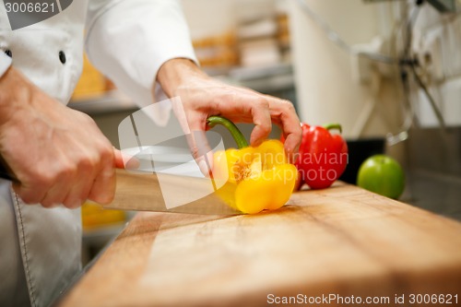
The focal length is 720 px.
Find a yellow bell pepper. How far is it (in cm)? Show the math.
Location: (253, 172)
Edge pixels: (207, 120), (284, 204)
Span in pixels = sqrt((284 - 207)**2 + (204 - 120)**2) = 114 px
Real span ~ 13.9 cm
Distance from the camera = focal length * real span / span in pixels = 720 * 13.9 / 114 = 87.8 cm
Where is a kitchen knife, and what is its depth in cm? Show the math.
Location: (168, 194)
Edge pixels: (116, 188), (240, 212)
Span in pixels = sqrt((240 - 116)**2 + (212 - 188)**2) = 126 px
Real span ~ 14.4 cm
Distance from the camera = focal length * real span / span in pixels = 720 * 14.4 / 126 = 82.3 cm
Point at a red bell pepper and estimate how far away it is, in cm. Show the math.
Location: (321, 156)
Edge pixels: (316, 188), (325, 125)
Span in pixels = sqrt((325 - 316)**2 + (188 - 125)**2) = 64 px
Real span ~ 9.3 cm
Distance from the camera = focal length * real span / span in pixels = 720 * 9.3 / 64 = 104.6 cm
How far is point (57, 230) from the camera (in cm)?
88.1
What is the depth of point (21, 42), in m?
0.843
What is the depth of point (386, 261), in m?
0.623
